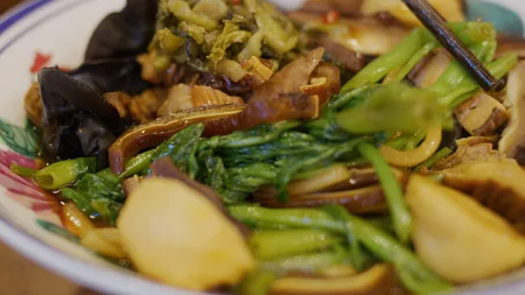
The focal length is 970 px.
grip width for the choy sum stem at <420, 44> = 1 centimeter
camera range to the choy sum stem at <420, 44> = 35 centimeters
